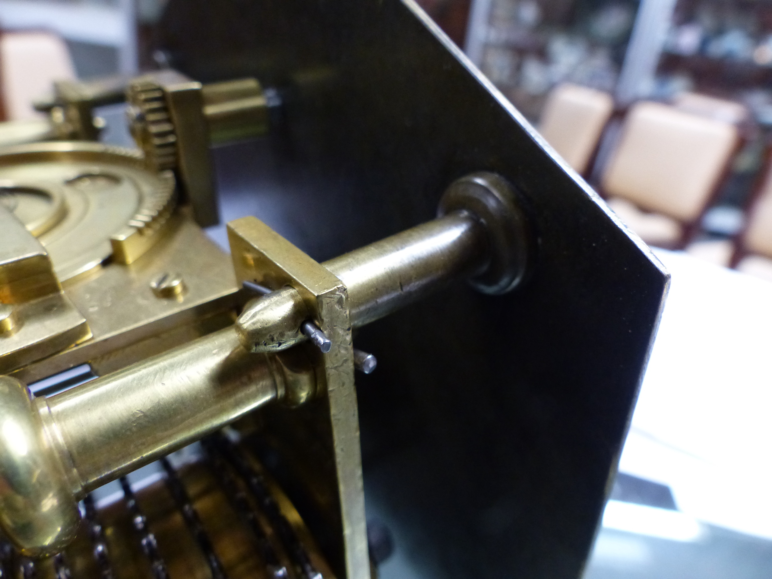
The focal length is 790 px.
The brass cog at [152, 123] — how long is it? 1.3cm
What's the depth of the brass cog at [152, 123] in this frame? 10.8cm
